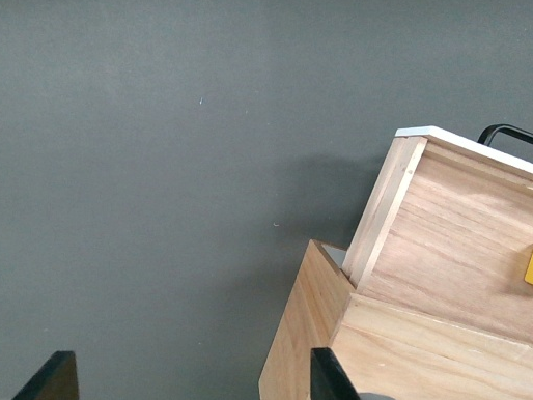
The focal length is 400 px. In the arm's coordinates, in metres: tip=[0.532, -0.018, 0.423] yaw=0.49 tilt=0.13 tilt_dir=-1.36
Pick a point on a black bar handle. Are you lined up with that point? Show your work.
Black bar handle: pixel (511, 131)
Spot straight below the gripper: (224, 203)
Offset right in the image ≈ 0.311 m
Offset up in the image ≈ 0.095 m
Image right, in the arm's axes = (cos(yaw), sin(yaw)) = (cos(0.49), sin(0.49)) = (0.882, 0.471)
Image up, in the arm's axes = (-sin(yaw), cos(yaw)) = (-0.471, 0.882)
Move = offset right * image right + offset up * image up = 0.311 * (0.882, 0.471) + 0.095 * (-0.471, 0.882) = (0.230, 0.230) m
Target = tip + move = (0.532, -0.018) + (0.230, 0.230) = (0.762, 0.212) m
Length of the move = sqrt(0.230^2 + 0.230^2) = 0.325 m
Lined up (within 0.02 m)? 0.325 >= 0.02, so no
